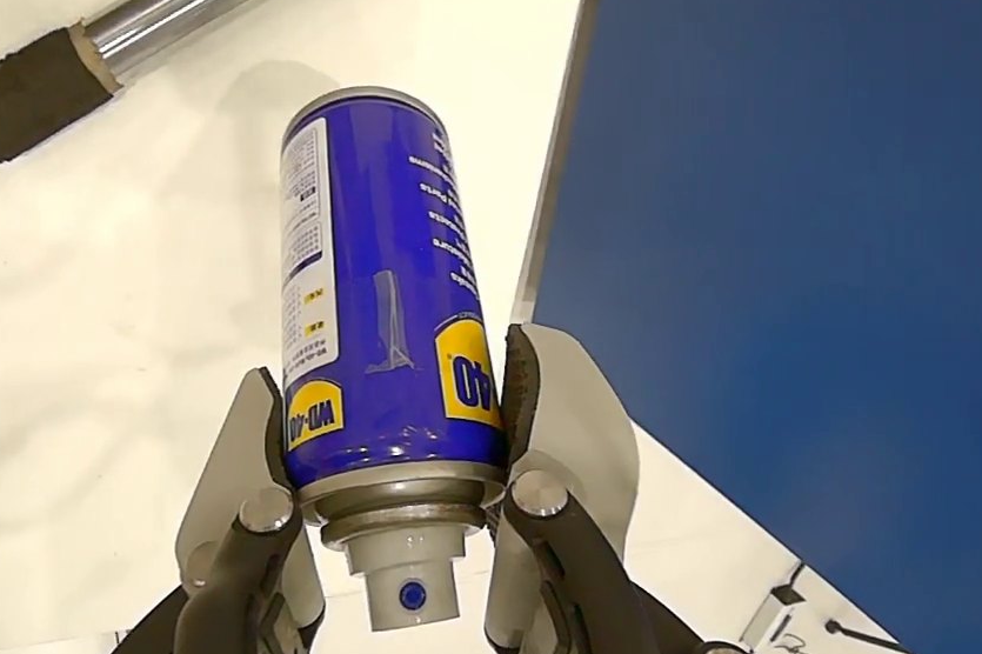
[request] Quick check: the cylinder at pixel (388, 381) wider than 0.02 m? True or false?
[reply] True.
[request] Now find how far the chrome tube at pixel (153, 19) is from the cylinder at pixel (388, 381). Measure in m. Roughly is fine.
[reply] 0.11 m.
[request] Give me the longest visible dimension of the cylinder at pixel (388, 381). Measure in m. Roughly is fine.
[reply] 0.11 m.
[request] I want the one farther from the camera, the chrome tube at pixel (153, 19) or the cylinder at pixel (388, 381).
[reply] The chrome tube.
